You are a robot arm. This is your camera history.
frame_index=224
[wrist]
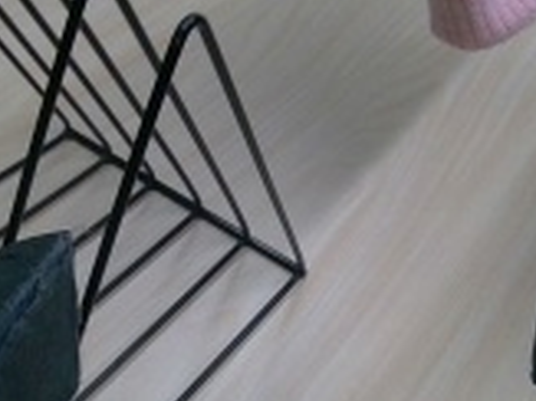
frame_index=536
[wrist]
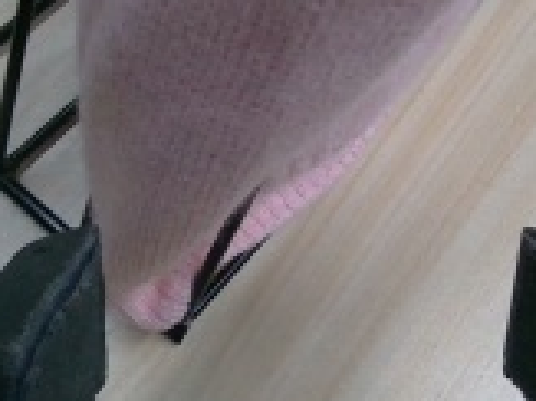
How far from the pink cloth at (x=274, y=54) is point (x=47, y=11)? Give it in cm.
15 cm.
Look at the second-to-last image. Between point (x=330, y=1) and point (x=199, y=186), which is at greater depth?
Point (x=330, y=1).
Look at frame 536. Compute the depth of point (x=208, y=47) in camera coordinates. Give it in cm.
8 cm.
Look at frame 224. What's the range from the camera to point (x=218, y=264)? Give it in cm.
35 cm.
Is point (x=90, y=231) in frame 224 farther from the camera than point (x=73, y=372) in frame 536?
Yes.
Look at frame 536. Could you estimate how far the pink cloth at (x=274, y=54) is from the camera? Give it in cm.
8 cm.
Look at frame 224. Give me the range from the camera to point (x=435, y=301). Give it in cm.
35 cm.
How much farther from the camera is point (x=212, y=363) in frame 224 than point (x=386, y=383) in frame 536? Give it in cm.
13 cm.
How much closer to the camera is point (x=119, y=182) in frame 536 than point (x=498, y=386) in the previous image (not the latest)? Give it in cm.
22 cm.
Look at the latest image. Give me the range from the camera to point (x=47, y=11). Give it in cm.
21 cm.
